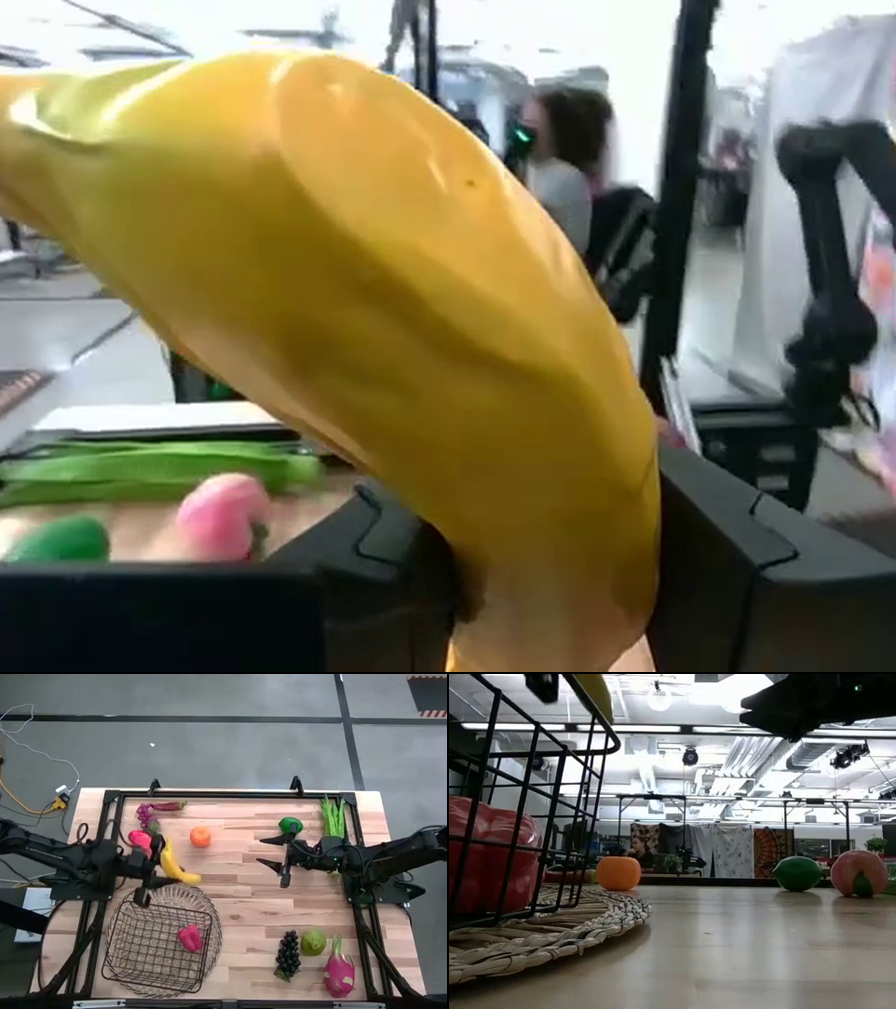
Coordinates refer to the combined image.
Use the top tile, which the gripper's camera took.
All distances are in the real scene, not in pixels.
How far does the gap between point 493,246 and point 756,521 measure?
0.042 metres

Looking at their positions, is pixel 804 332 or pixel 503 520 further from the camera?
pixel 804 332

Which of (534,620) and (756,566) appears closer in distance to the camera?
(756,566)

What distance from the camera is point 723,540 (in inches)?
2.45

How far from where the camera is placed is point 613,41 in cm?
398.0

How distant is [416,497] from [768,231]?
3192 mm

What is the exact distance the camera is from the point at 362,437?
6.6 cm

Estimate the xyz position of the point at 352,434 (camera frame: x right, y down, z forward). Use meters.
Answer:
(-0.010, 0.011, 0.066)

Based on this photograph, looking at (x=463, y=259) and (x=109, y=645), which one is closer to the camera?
(x=109, y=645)

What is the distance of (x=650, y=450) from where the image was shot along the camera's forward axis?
7.4 centimetres

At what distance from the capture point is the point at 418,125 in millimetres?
66

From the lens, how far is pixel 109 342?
3.697 meters

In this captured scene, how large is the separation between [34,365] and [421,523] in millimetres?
3895

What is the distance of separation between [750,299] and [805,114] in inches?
34.88

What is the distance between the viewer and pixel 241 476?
0.548 m

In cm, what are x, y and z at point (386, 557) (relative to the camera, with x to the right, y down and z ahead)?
(-0.6, 2.2, 6.0)

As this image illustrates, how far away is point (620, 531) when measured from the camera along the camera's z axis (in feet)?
0.234
